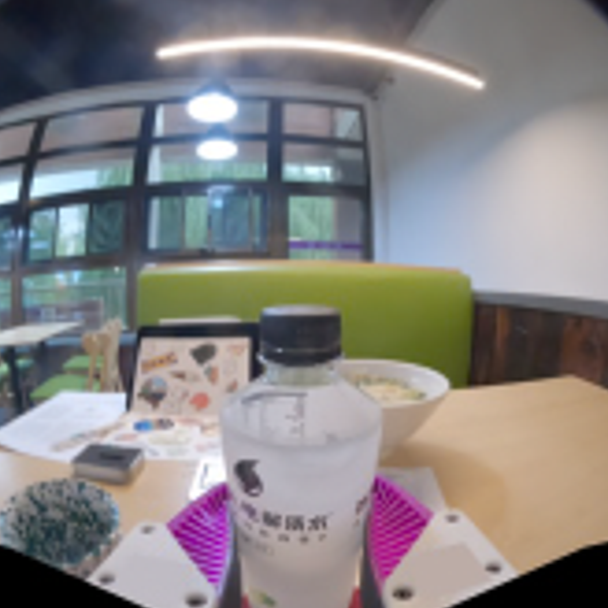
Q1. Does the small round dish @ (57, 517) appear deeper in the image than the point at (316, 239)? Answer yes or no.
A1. No.

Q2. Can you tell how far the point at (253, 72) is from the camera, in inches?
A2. Around 104 inches.

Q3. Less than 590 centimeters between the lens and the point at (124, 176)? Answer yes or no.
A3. Yes.

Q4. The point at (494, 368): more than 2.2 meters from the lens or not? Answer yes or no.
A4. No.

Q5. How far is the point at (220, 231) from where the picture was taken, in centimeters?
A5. Around 298 centimeters.

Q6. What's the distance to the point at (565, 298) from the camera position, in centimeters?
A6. Around 74 centimeters.

